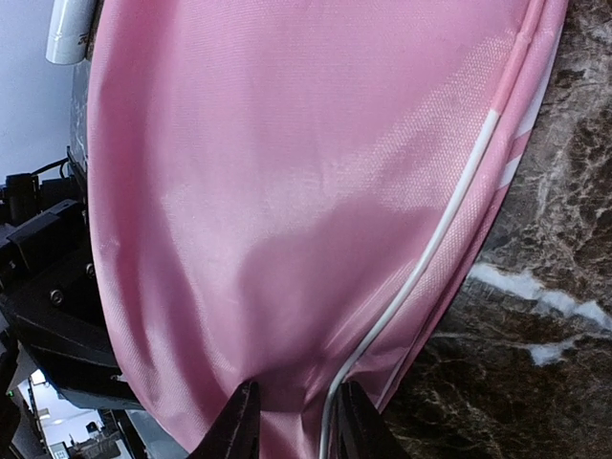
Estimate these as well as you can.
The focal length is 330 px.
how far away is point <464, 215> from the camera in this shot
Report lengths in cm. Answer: Close to 6.5 cm.
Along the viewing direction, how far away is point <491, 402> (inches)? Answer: 2.8 in.
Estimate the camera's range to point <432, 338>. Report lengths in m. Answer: Close to 0.083 m.
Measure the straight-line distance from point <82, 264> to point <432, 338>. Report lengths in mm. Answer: They're about 140 mm apart.
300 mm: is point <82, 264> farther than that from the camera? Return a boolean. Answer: false
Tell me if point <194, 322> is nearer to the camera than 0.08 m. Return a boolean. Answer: false
